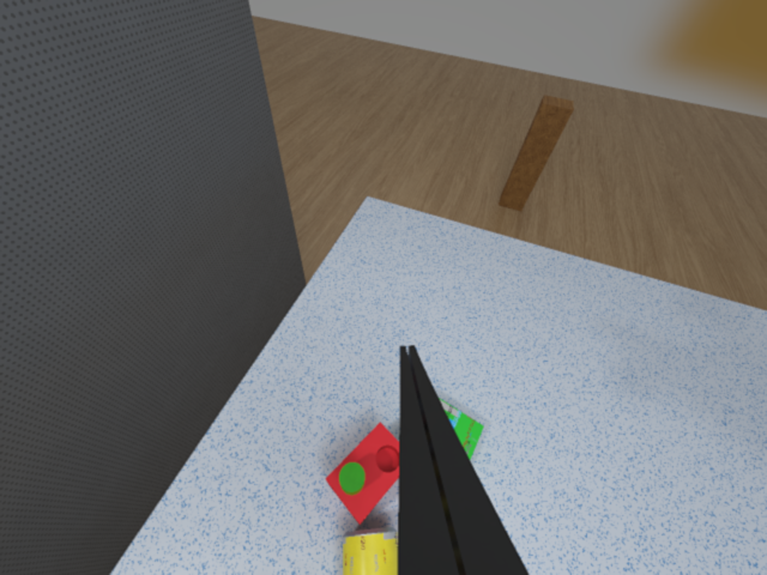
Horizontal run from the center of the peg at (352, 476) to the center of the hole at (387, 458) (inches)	2.0
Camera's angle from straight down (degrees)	38
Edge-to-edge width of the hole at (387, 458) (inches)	1.2
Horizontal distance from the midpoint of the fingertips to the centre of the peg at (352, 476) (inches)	0.9
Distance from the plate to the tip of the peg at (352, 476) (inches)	1.4
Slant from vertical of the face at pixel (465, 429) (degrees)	90
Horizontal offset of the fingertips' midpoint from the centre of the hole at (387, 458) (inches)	1.2
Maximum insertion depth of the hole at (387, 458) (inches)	0.7
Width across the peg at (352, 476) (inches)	1.2
